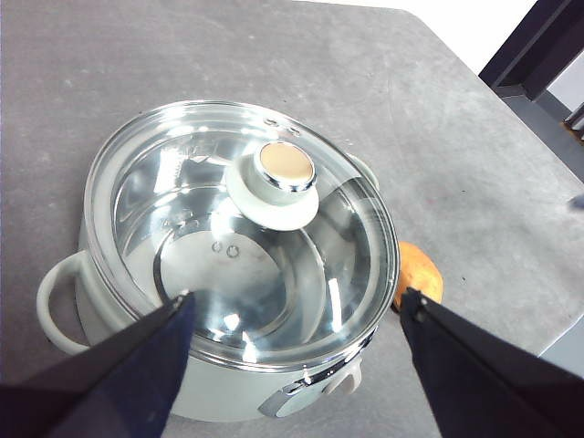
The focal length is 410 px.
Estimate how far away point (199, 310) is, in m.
0.37
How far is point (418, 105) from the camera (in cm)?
81.8
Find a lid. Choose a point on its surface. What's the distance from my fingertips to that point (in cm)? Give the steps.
Where the fingertips would meet: pixel (298, 303), depth ~ 13.3 cm
Lid: pixel (242, 233), depth ~ 43.2 cm
Forward = object depth - fingertip depth = 43.2 - 13.3 = 29.9 cm
Right of the fingertips ~ -5.9 cm
Down from the fingertips ~ -1.3 cm
Straight-line distance = sqrt(forward**2 + right**2 + down**2) = sqrt(29.9**2 + (-5.9)**2 + (-1.3)**2) = 30.5 cm
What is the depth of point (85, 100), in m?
0.50
